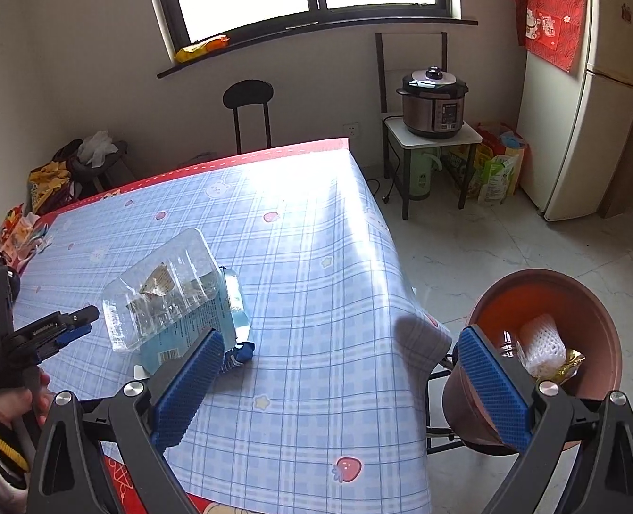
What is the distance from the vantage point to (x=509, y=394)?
6.5 centimetres

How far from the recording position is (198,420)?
272 mm

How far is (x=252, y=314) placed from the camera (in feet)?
1.149

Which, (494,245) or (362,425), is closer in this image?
(362,425)

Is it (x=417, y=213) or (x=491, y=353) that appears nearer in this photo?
(x=491, y=353)

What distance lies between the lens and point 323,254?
38.4 cm

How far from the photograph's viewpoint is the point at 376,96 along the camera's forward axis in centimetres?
127.6

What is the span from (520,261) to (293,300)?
1.216 meters

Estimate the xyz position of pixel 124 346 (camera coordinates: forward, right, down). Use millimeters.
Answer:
(304, -250, 117)

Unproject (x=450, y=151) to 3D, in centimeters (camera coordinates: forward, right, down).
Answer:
(134.2, 70.0, -55.6)

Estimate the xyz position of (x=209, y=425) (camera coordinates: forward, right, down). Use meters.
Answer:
(0.266, -0.121, 0.186)

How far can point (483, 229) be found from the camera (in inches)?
49.68

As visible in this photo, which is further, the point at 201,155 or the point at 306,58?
the point at 201,155

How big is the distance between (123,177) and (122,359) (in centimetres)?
140.9

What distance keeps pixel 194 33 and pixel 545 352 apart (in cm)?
170.5

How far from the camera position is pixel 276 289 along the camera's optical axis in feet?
1.211

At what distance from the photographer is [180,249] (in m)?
0.360

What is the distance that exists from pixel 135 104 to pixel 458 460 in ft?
6.689

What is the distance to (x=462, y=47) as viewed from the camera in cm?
103.2

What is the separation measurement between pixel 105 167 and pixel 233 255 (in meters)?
1.195

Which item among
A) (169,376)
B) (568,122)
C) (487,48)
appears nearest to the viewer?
(169,376)

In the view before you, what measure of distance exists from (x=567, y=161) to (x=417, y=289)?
951 millimetres

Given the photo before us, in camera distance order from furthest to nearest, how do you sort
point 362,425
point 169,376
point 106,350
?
point 106,350 > point 362,425 > point 169,376
